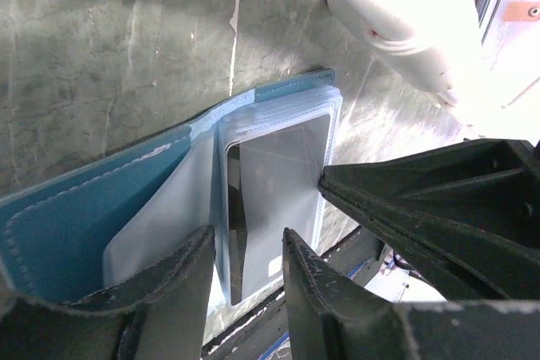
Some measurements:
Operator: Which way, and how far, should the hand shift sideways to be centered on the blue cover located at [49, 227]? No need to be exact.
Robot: 5 cm to the left
